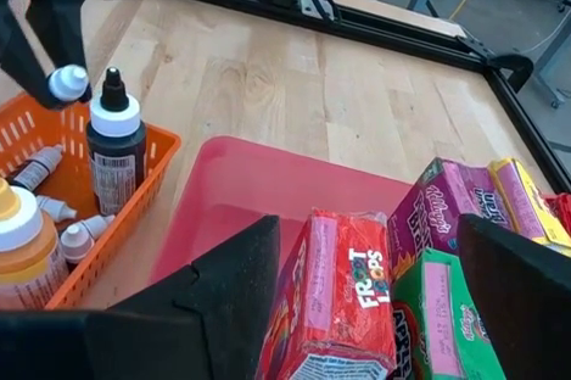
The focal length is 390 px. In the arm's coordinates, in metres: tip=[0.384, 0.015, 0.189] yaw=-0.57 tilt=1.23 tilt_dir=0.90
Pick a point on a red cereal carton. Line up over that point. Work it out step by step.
Red cereal carton: at (329, 336)
Spot straight below the gripper: (306, 340)
Offset right in the image: about 0.009 m
Offset up in the image: about 0.002 m
Image right, in the arm's axes = (cos(yaw), sin(yaw)) = (cos(-0.57), sin(-0.57)) = (0.842, -0.540)
Image up, in the arm's axes = (-sin(yaw), cos(yaw)) = (0.540, 0.842)
Move = offset right * image right + offset up * image up = 0.009 * (0.842, -0.540) + 0.002 * (0.540, 0.842) = (0.009, -0.003) m
New position = tip + move = (0.384, 0.015) + (0.009, -0.003) = (0.393, 0.012) m
Distance to move = sqrt(0.009^2 + (-0.003)^2) = 0.009 m
Lined up before the move (within 0.02 m)? 0.009 < 0.02, so yes
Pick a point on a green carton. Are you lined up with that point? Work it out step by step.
Green carton: at (442, 342)
Spot straight below the gripper: (306, 340)
Offset right in the image: about 0.061 m
Offset up in the image: about 0.007 m
Image right, in the arm's axes = (cos(yaw), sin(yaw)) = (cos(-0.57), sin(-0.57)) = (0.842, -0.540)
Image up, in the arm's axes = (-sin(yaw), cos(yaw)) = (0.540, 0.842)
Move = offset right * image right + offset up * image up = 0.061 * (0.842, -0.540) + 0.007 * (0.540, 0.842) = (0.055, -0.027) m
New position = tip + move = (0.384, 0.015) + (0.055, -0.027) = (0.439, -0.012) m
Distance to move = sqrt(0.055^2 + (-0.027)^2) = 0.061 m
Lined up (within 0.02 m)? 0.061 >= 0.02, so no
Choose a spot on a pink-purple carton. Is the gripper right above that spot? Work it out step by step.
Pink-purple carton: at (453, 191)
Spot straight below the gripper: (306, 340)
Offset right in the image: about 0.086 m
Offset up in the image: about 0.101 m
Image right, in the arm's axes = (cos(yaw), sin(yaw)) = (cos(-0.57), sin(-0.57)) = (0.842, -0.540)
Image up, in the arm's axes = (-sin(yaw), cos(yaw)) = (0.540, 0.842)
Move = offset right * image right + offset up * image up = 0.086 * (0.842, -0.540) + 0.101 * (0.540, 0.842) = (0.127, 0.039) m
New position = tip + move = (0.384, 0.015) + (0.127, 0.039) = (0.511, 0.054) m
Distance to move = sqrt(0.127^2 + 0.039^2) = 0.133 m
Lined up (within 0.02 m)? 0.133 >= 0.02, so no
